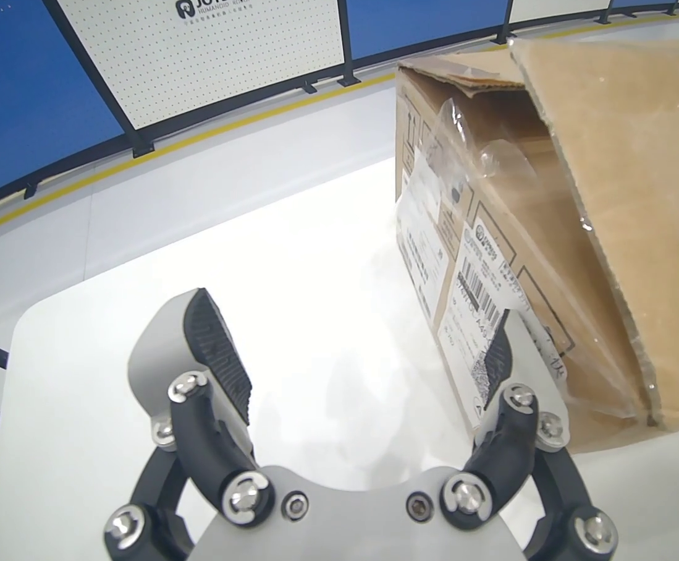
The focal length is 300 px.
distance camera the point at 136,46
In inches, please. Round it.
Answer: 65 inches
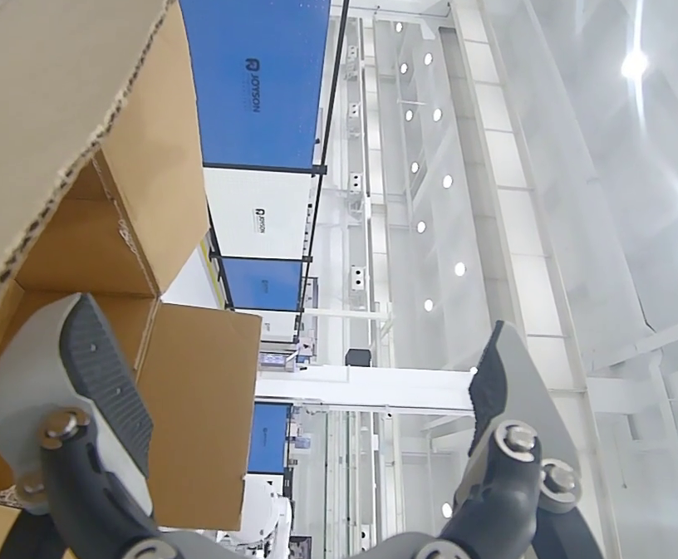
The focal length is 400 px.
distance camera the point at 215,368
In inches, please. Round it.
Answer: 16 inches
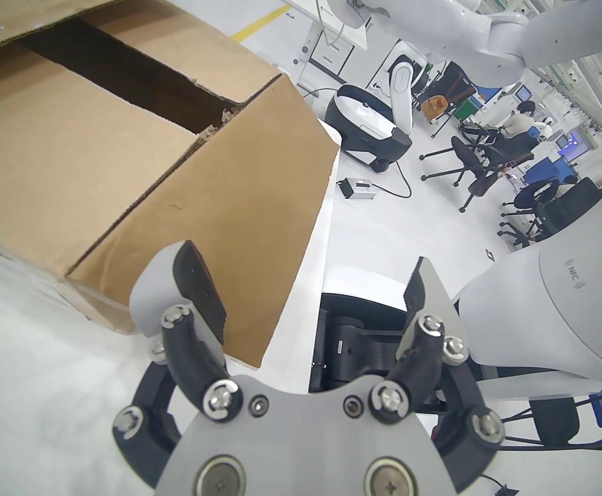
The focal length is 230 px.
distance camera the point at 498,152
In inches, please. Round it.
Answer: 87 inches
